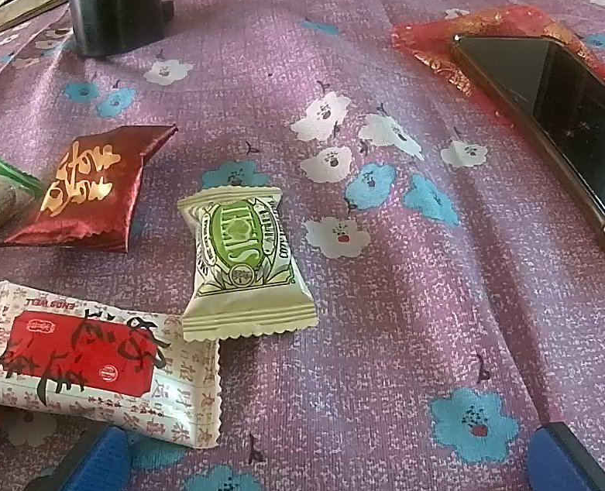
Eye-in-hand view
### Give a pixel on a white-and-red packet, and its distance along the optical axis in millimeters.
(x=82, y=361), 111mm

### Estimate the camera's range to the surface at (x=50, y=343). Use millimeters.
~112mm

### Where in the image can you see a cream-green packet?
(x=245, y=260)

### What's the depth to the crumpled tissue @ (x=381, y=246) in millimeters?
not in view

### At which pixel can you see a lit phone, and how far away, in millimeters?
not in the image

